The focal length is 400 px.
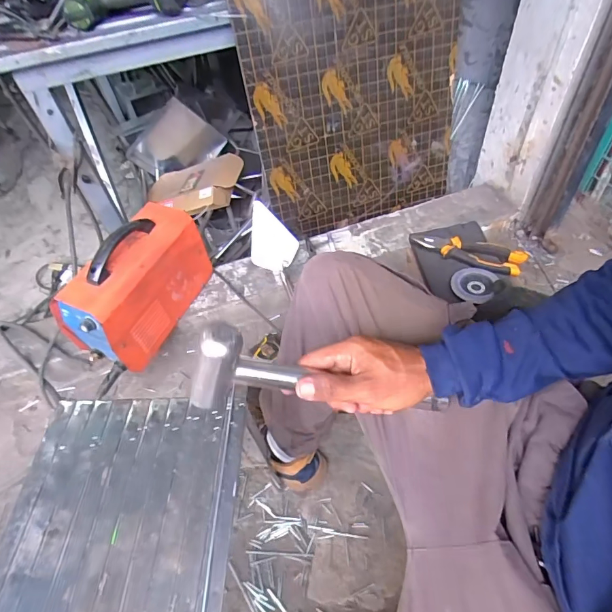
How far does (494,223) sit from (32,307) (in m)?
1.67

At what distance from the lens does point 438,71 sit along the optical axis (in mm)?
1043

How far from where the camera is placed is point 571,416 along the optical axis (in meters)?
0.39

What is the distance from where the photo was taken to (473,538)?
13.92 inches

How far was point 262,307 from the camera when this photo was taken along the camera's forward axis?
1060 millimetres

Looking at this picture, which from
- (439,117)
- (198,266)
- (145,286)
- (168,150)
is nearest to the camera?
(145,286)

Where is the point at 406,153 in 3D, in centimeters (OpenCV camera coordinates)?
(28.5, -43.4, 114.5)

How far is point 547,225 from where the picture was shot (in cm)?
111.3

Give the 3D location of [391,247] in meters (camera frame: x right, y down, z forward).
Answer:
(0.227, -0.156, 1.070)

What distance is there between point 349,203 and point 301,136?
0.823ft

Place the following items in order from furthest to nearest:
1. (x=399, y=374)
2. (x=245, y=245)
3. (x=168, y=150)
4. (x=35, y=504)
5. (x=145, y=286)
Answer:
(x=168, y=150) > (x=245, y=245) > (x=145, y=286) > (x=35, y=504) > (x=399, y=374)

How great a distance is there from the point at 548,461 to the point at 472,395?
0.10m

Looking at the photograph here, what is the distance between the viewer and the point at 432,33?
983 millimetres

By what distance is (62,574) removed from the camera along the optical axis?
0.41m

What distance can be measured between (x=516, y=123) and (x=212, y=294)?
2.919ft

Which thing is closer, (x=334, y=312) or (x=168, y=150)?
(x=334, y=312)

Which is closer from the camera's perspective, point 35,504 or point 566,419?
point 566,419

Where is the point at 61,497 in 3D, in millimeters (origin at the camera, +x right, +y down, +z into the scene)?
(-279, 218, 459)

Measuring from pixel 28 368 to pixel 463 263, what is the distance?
967mm

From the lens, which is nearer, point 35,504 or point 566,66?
point 35,504

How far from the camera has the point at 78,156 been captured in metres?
0.93

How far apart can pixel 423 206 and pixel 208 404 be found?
0.96 meters

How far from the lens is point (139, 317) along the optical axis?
837 millimetres
